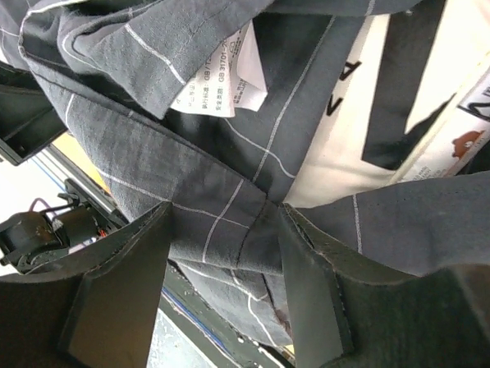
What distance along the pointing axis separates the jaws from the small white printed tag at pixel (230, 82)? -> 0.8 in.
